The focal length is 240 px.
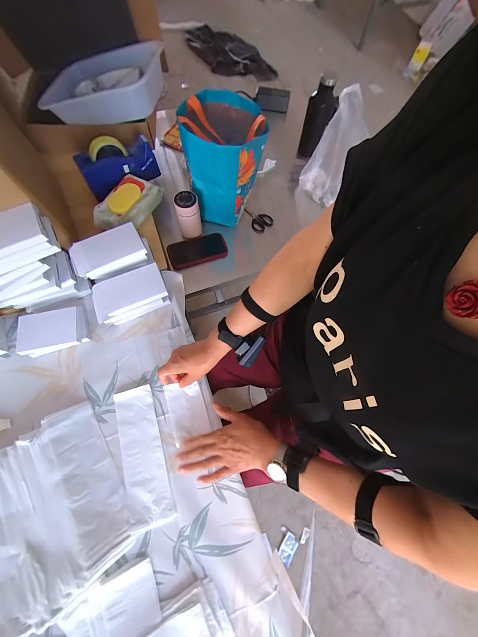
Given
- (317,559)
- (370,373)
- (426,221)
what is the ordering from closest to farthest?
1. (426,221)
2. (370,373)
3. (317,559)

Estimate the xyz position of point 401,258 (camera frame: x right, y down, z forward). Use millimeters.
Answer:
(133, -49, 198)

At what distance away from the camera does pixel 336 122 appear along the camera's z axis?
27.75 inches

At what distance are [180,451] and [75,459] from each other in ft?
0.656

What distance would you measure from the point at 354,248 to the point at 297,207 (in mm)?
646

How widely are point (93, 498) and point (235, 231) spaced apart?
751mm

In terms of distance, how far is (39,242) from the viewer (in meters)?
0.466

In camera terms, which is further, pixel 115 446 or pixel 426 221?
pixel 115 446

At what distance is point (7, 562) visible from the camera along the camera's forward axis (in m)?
0.395

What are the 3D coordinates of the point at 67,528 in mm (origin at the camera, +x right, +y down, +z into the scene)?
(-295, 361, 414)

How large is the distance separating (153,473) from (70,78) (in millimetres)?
1186

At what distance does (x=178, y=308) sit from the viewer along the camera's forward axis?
0.608 meters

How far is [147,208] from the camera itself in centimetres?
67.6

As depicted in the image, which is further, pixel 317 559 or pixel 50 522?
pixel 317 559

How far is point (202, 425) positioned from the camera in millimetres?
525

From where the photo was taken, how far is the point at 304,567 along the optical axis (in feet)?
2.771

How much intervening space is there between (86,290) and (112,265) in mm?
99

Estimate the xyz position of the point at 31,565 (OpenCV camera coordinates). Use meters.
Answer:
(-0.337, 0.403, 0.392)

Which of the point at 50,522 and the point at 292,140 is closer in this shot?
the point at 50,522

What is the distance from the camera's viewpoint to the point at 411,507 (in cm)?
29.1

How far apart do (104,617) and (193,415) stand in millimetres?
336

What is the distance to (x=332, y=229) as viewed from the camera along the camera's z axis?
0.297 meters

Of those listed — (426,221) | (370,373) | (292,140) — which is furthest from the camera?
(292,140)
